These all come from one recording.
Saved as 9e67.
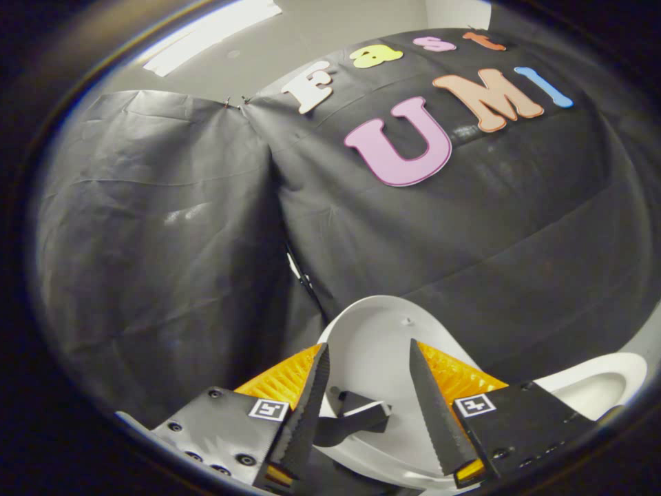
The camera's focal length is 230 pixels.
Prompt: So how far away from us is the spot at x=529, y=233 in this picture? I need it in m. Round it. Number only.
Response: 0.44

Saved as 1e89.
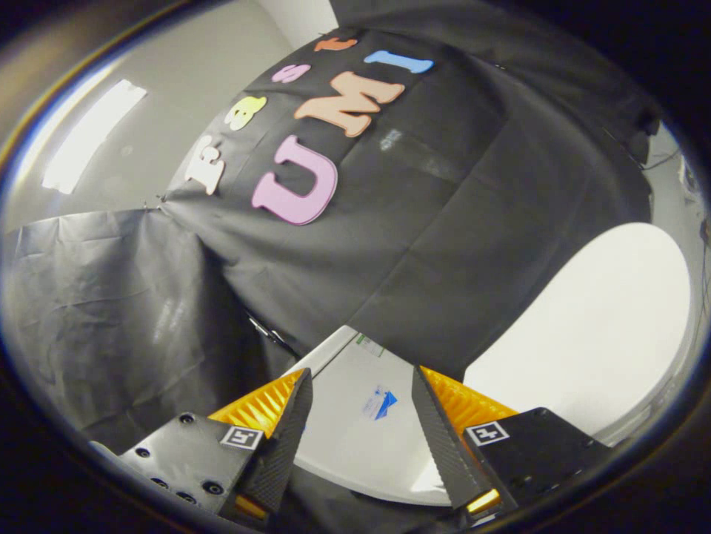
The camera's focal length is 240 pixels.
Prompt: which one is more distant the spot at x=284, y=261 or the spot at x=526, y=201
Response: spot at x=284, y=261

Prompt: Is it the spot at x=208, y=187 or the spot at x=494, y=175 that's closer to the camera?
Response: spot at x=494, y=175

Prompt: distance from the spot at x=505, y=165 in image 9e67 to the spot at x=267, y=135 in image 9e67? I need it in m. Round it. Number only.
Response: 0.87

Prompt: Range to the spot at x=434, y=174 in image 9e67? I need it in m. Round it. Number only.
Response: 0.56

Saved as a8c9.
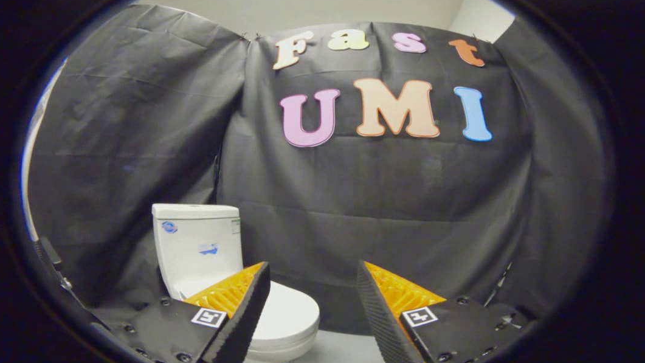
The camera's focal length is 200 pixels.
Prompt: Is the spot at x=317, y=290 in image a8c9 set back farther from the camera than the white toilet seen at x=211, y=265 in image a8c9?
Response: Yes

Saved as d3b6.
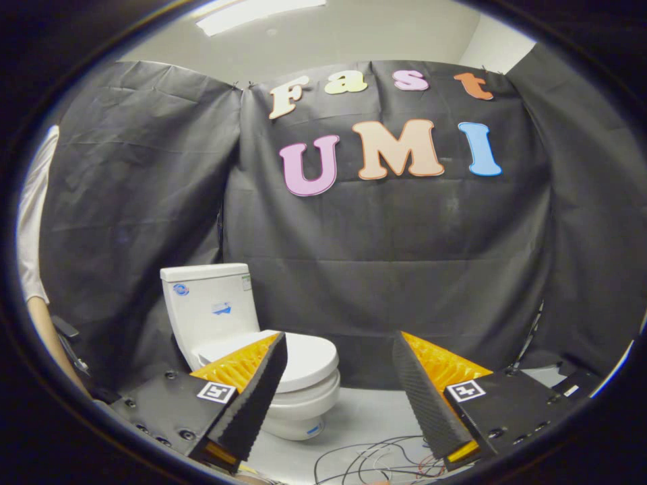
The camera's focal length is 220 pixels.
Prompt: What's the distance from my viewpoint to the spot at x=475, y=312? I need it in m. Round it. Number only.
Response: 0.70

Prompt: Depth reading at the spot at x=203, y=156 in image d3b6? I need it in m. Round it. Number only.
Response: 0.90

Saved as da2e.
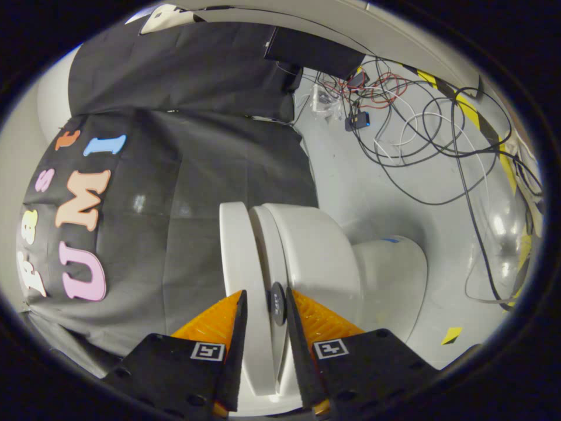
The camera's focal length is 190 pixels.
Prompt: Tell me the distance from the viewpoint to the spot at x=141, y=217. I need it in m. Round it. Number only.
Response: 0.62

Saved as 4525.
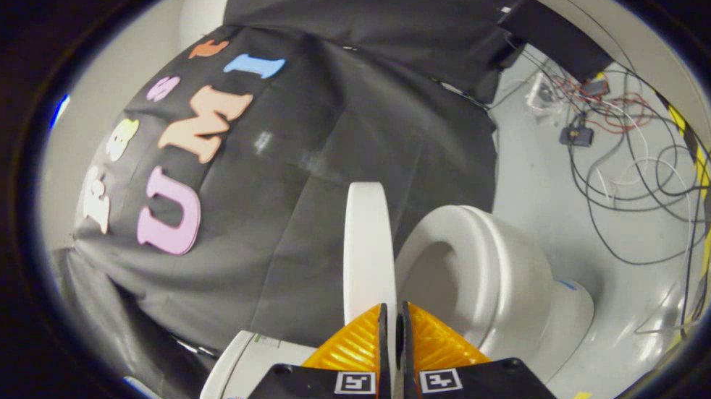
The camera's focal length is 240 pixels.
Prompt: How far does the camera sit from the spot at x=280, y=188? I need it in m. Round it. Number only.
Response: 0.72

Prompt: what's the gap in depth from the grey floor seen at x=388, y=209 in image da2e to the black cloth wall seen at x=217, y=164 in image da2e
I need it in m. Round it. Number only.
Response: 0.39

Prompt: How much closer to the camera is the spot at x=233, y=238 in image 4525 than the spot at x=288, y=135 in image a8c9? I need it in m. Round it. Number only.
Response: 0.22

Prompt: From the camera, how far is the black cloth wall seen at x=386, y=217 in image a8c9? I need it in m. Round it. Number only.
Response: 0.73

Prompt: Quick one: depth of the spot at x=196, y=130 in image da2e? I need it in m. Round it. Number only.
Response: 0.87

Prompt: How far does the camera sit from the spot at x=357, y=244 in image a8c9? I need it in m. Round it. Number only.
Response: 0.76

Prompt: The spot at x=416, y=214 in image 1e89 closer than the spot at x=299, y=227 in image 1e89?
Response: Yes

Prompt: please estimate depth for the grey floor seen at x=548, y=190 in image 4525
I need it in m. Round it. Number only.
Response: 0.49

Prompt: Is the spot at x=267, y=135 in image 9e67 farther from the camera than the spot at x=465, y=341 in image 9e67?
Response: Yes

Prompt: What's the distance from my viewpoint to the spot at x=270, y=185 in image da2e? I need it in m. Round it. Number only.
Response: 0.90

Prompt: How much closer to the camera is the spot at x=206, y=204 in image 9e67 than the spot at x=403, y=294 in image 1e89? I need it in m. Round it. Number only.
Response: 0.10

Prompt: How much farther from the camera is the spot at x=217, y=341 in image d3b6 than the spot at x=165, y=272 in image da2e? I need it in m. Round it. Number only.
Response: 0.13

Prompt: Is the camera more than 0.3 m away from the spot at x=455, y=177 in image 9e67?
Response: Yes

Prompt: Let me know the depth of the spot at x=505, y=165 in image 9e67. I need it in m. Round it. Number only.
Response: 0.45

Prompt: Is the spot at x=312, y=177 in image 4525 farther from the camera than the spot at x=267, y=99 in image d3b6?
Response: No

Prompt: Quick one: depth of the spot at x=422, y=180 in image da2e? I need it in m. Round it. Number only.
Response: 0.35

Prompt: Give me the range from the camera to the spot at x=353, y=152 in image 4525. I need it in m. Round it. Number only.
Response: 0.79

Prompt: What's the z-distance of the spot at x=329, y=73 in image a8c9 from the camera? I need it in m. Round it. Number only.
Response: 0.80

